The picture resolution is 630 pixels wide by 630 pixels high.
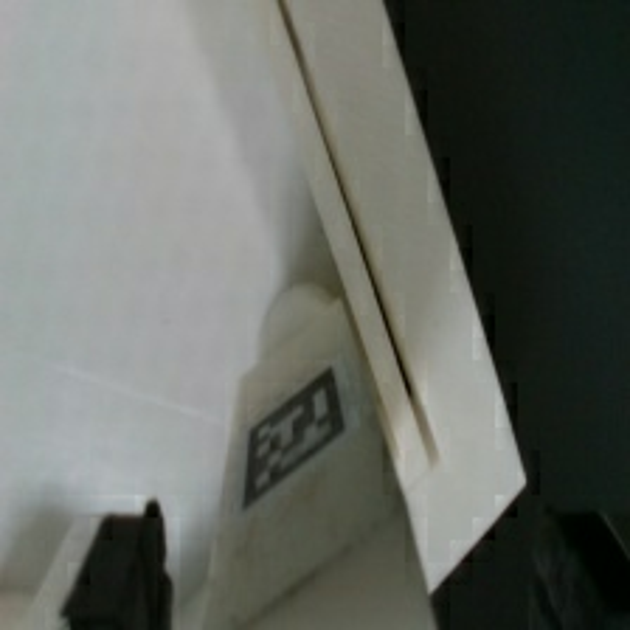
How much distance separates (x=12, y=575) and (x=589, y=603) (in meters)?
0.164

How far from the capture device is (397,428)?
0.406 feet

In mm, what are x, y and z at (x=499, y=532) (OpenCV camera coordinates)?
(65, 46, 162)

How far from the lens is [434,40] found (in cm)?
13.7

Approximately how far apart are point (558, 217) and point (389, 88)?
7.4 centimetres

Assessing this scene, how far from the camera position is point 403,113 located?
11.2 cm

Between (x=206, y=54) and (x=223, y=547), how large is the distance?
8.8cm

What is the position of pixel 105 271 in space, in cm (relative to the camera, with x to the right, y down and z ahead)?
(-6.5, -0.7, 13.6)

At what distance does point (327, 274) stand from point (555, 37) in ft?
0.273

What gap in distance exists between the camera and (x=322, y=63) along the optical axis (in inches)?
4.30

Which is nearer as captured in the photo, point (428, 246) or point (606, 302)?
point (428, 246)

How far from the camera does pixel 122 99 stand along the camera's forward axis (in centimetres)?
12.9

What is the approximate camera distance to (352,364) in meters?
0.090

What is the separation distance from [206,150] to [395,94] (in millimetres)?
57

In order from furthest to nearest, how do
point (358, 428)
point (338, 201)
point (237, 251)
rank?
point (237, 251), point (338, 201), point (358, 428)

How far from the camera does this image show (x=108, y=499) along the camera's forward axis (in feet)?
0.478

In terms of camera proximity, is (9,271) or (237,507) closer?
(237,507)

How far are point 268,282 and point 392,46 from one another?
2.21 inches

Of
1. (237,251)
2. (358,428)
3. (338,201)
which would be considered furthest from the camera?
(237,251)

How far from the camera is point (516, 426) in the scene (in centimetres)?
15.7

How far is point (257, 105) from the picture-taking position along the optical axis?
0.437ft

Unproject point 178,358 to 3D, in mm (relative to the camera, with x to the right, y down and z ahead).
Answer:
(-45, 9, 142)

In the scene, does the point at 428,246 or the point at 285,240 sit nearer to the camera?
the point at 428,246
